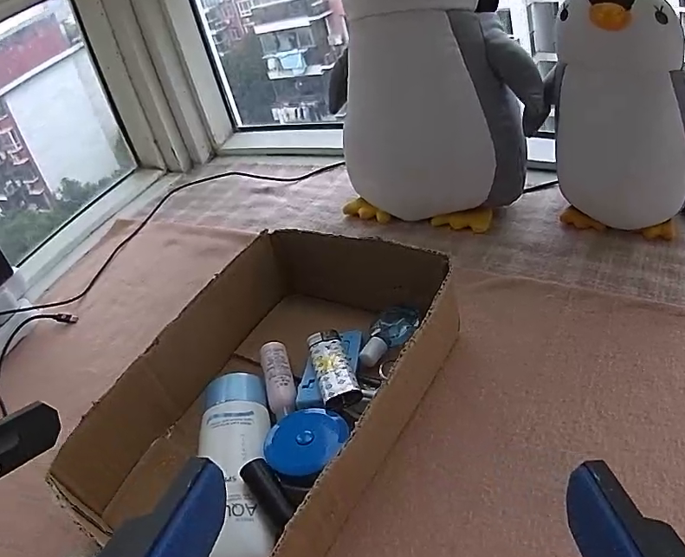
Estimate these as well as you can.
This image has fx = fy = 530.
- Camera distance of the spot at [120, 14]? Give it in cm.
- 63.0 cm
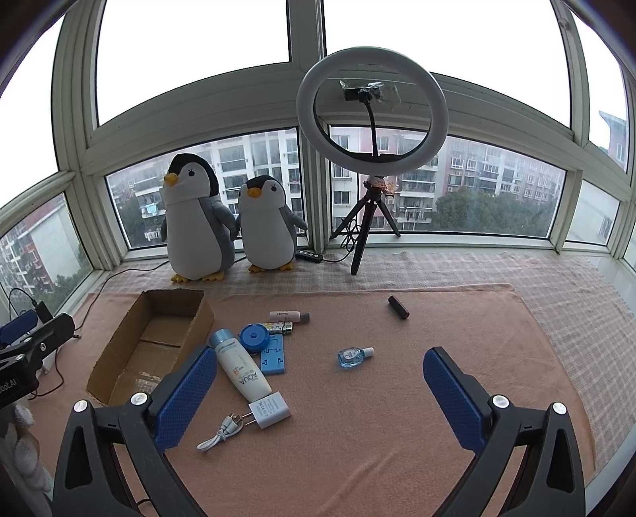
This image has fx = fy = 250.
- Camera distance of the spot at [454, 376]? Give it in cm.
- 7.9 cm
